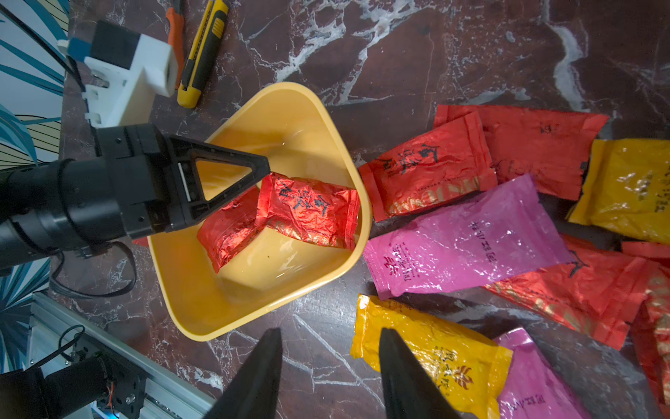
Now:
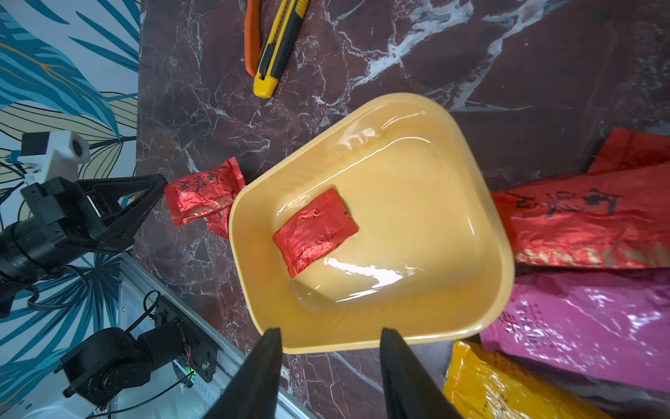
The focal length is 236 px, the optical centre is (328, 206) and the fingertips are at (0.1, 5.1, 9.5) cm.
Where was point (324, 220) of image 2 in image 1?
[243, 210]
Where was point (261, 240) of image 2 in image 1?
[186, 240]
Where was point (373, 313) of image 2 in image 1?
[289, 286]
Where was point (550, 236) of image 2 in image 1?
[406, 187]
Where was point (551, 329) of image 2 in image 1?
[416, 261]
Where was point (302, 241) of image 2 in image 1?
[222, 231]
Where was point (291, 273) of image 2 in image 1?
[216, 268]
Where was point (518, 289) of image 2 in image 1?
[393, 235]
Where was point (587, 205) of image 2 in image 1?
[422, 157]
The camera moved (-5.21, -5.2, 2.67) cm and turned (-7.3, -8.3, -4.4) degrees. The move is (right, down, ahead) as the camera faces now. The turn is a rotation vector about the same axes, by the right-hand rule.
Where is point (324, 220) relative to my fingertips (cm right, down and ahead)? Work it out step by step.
Match in image 1: (243, 210)
Lens distortion: small
Corrected for the turn = (243, 210) rotated by (7.3, 8.3, 4.4) degrees = (281, 175)
Disparity in y = 175 − 220 = -45 px
Pixels from centre = 175 − 206 = -31 px
Depth = (focal length × move down − pixels from centre × move ahead) / disparity = (236 × (-5.2) − (-31) × 2.67) / (-45) = (-1227.2 − (-82.77)) / (-45) = -1144.43 / (-45) = 25.4 cm
Right of the camera = (x − centre x) × depth / focal length = (324 − 328) × 25.4 / 236 = -0.4 cm
Down from the camera = (y − centre y) × depth / focal length = (220 − 206) × 25.4 / 236 = 1.5 cm
From the fingertips = (right, down, depth) − fingertips = (-0.4, 1.5, 25.4) − (0.1, 5.1, 9.5) = (-0.5, -3.6, 15.9) cm
Would closing now pinch that exact spot? no
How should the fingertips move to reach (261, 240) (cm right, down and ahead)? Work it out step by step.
Match in image 1: (186, 240)
Lens distortion: small
Corrected for the turn = (186, 240) rotated by (7.3, 8.3, 4.4) degrees = (229, 199)
Disparity in y = 199 − 240 = -41 px
Pixels from centre = 199 − 206 = -7 px
Depth = (focal length × move down − pixels from centre × move ahead) / disparity = (236 × (-5.2) − (-7) × 2.67) / (-41) = (-1227.2 − (-18.69)) / (-41) = -1208.51 / (-41) = 29.5 cm
Right of the camera ≈ -8.4 cm
Down from the camera ≈ 4.0 cm
From the fingertips = (right, down, depth) − fingertips = (-8.4, 4.0, 29.5) − (0.1, 5.1, 9.5) = (-8.5, -1.1, 20.0) cm
Would closing now pinch that exact spot? no
